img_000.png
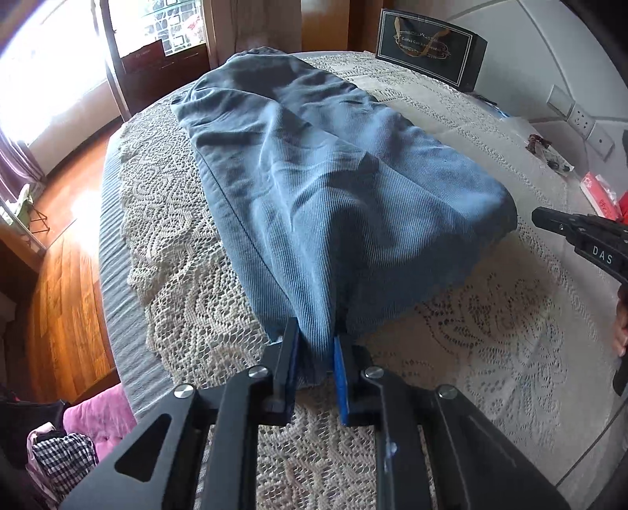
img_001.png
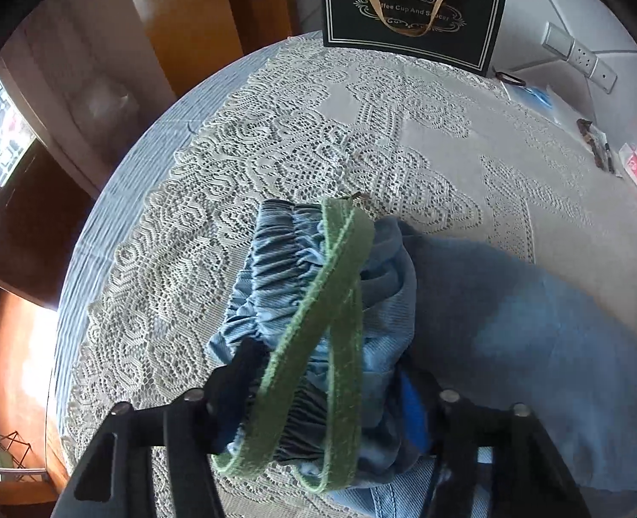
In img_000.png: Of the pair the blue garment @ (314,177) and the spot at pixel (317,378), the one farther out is the blue garment @ (314,177).
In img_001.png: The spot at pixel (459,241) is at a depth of 17.0 cm.
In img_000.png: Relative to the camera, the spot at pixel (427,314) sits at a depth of 13.8 cm.
